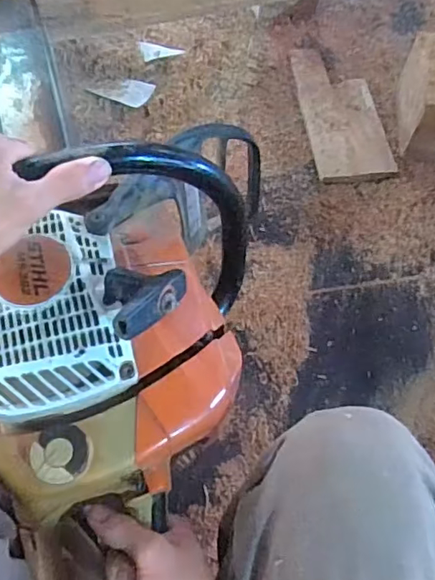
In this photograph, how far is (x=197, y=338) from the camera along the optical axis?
0.459 metres

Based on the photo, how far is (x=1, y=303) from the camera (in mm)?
411

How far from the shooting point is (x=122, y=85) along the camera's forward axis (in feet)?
3.586

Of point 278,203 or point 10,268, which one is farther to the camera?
point 278,203

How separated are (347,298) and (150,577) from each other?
2.133 feet

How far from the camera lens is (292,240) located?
988mm

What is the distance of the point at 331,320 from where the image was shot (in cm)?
92.6

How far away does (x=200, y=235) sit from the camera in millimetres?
623

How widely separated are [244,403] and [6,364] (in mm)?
514

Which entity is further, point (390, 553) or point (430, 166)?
point (430, 166)

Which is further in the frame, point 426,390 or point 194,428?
point 426,390

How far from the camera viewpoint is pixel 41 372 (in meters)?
0.397

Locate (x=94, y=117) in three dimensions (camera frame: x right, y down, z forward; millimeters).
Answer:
(-247, -346, 1078)

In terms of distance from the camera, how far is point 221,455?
0.817m

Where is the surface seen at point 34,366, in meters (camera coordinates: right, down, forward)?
(-0.135, 0.056, 0.397)

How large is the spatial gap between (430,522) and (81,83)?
3.366 ft

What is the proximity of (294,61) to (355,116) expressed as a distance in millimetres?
186

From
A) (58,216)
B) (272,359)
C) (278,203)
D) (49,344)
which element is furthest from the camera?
(278,203)

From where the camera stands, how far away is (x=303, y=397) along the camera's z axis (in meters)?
0.862

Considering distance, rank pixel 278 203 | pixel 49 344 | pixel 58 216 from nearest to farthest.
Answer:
1. pixel 49 344
2. pixel 58 216
3. pixel 278 203

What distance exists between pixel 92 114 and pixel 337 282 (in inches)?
23.08

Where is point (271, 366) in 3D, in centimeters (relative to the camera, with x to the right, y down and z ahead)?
(8.7, 12.4, 88.0)

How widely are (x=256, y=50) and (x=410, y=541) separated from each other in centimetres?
107.0
